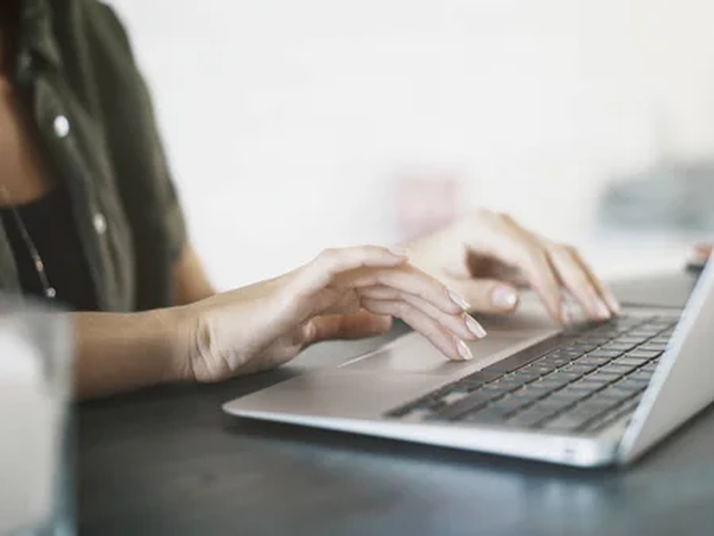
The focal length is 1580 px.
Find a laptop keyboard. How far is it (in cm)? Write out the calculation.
Position in the image: (555, 380)
Endpoints: (387, 415), (663, 349)
Apparent span = √((663 − 387)² + (415 − 349)²) = 284 px
Real span ≈ 19.0 cm
Depth = focal length × real span / apparent span = 1580 × 19.0 / 284 = 105.7 cm
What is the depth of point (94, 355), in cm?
112.9
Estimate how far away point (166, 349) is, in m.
1.156
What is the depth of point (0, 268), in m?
1.404
